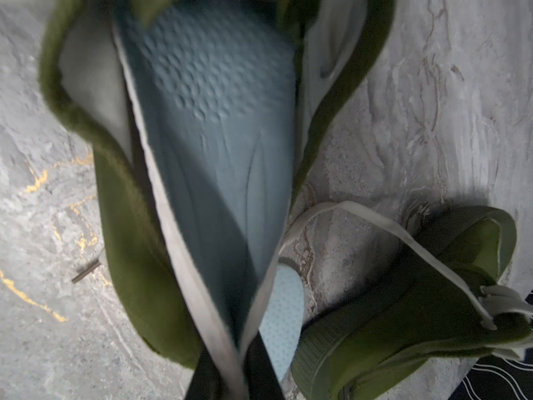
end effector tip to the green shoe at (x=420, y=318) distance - 17 cm
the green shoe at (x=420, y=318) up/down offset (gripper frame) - down by 6 cm
